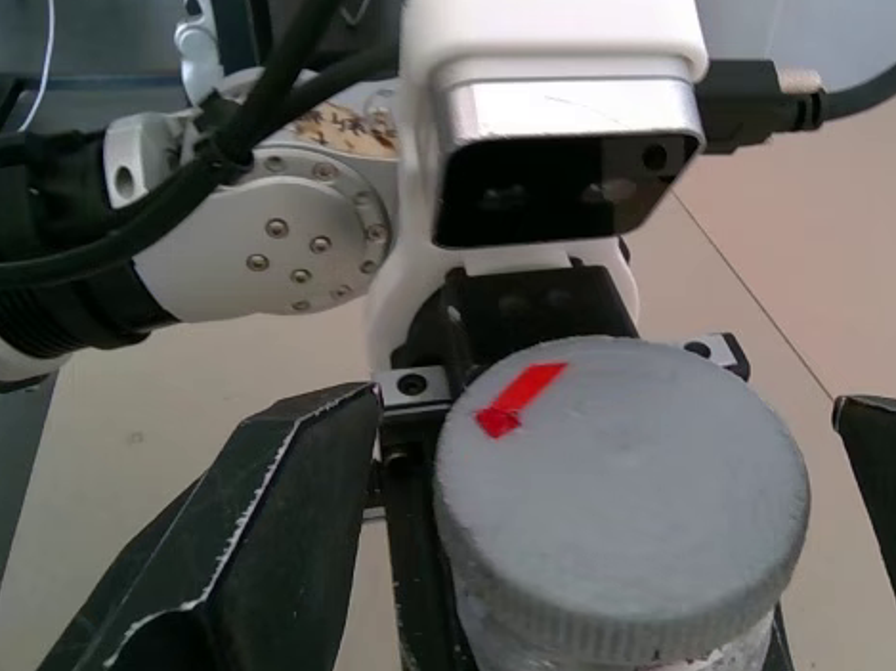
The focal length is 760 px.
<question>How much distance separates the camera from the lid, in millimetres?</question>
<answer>88</answer>
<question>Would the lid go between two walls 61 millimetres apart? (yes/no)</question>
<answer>Yes</answer>
